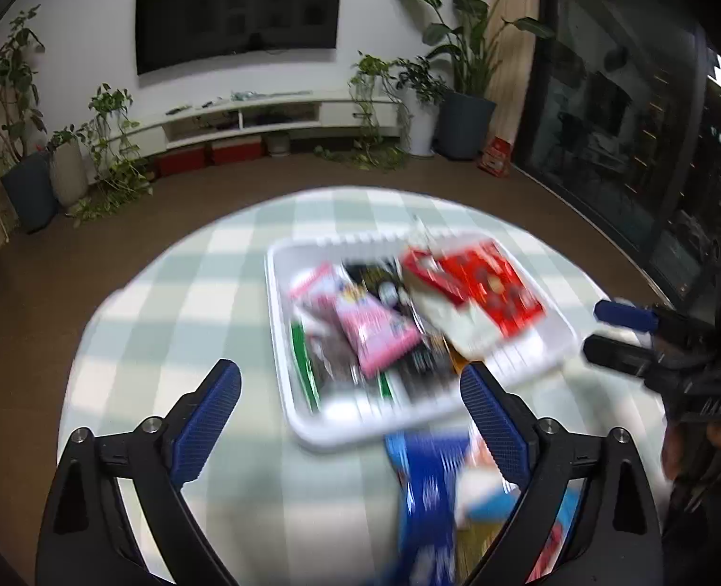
(1) Checking: how far is pixel (322, 430) from my camera right now?
Solution: 16 cm.
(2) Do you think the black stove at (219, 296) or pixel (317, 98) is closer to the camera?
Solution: Not in this picture.
(3) Where in the image do you see a round table, and how far from the camera (in cm)?
Solution: (170, 312), 24 cm
(4) Distance of the blue packet at (430, 501) from camera < 30 cm? Yes or no?
Solution: Yes.
(5) Find a white basket. Give the pixel, then the depth in cm.
Solution: (276, 293), 23 cm
(6) Is pixel (585, 238) in front of pixel (282, 391), as seen from the camera? Yes or no?
Solution: No.
